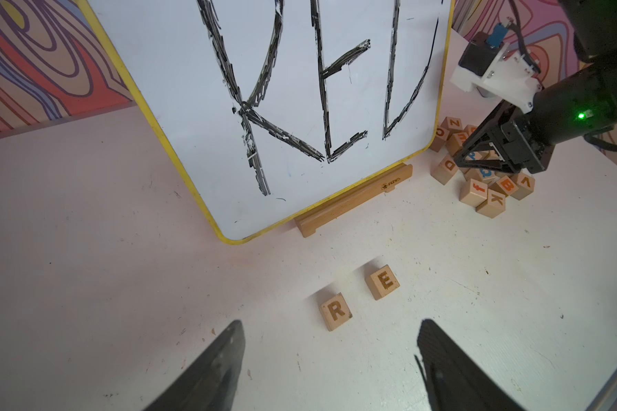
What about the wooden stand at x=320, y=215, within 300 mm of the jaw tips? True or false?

true

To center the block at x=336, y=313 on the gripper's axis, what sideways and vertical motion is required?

right by 5 mm / down by 148 mm

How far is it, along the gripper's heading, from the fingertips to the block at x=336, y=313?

131 mm

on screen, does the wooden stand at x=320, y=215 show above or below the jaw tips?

above

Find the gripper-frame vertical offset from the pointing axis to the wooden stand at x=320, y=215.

down by 62 mm

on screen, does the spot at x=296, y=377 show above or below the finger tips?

below

